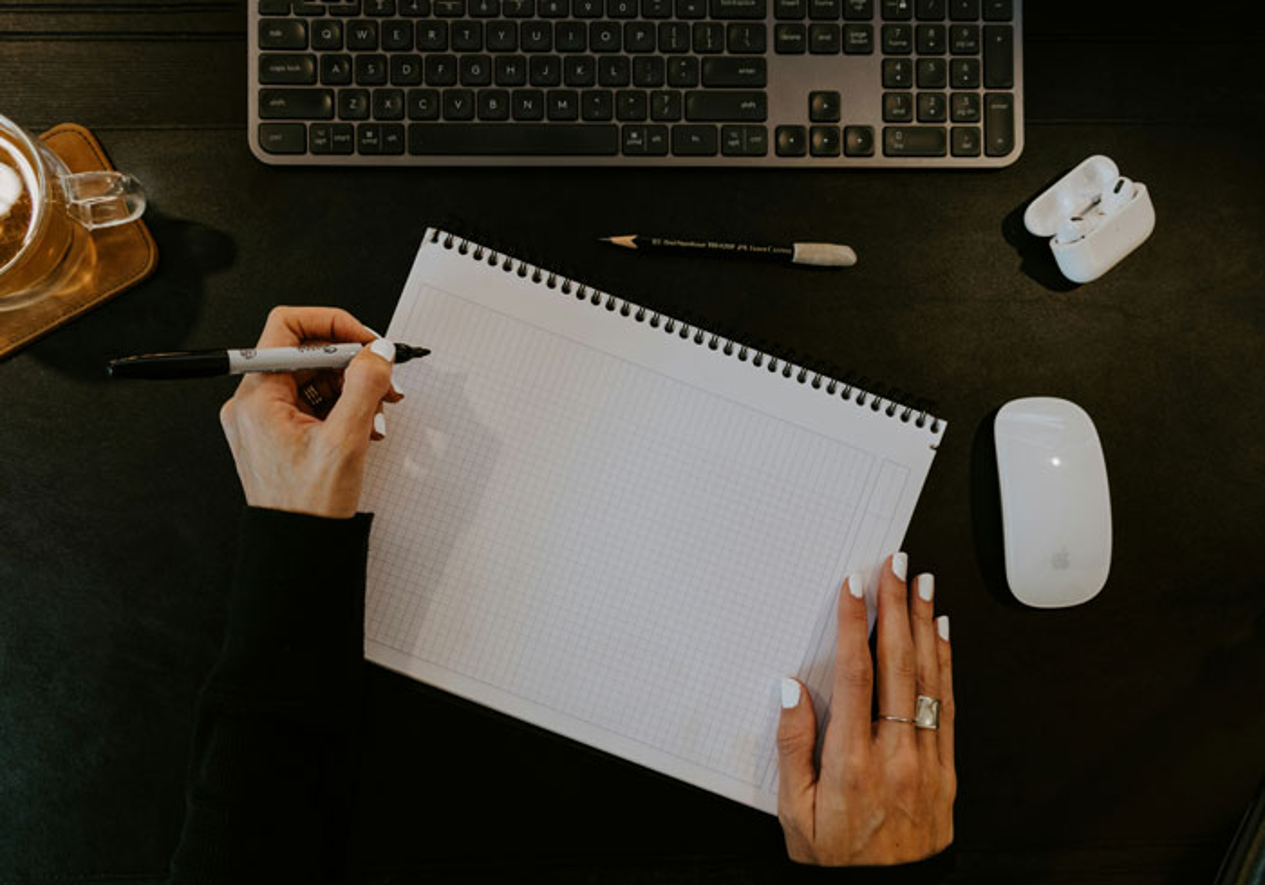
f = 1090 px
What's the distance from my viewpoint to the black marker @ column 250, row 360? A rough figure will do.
52 cm
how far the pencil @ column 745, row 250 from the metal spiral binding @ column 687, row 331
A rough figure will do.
5 cm
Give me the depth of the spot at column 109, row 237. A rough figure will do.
58 cm
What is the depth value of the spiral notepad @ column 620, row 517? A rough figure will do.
58 cm
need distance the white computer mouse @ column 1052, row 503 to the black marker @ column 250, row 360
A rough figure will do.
42 cm
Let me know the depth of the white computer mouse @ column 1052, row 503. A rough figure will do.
58 cm
